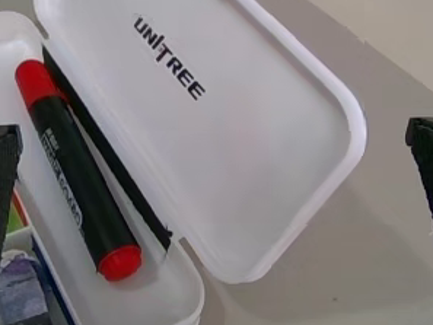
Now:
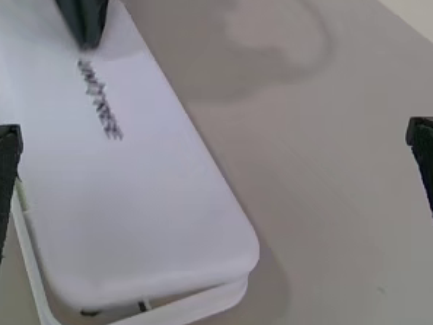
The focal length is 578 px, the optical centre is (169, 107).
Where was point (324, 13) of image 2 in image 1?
hidden
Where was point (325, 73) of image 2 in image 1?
hidden
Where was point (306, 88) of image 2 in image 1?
hidden
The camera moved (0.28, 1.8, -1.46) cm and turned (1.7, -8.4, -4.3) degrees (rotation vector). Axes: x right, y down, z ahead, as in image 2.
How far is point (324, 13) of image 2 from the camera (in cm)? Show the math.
In image 1: hidden, so can't triangulate
Estimated depth: about 37.5 cm
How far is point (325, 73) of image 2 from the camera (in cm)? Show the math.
In image 1: hidden, so can't triangulate
Estimated depth: about 32.3 cm
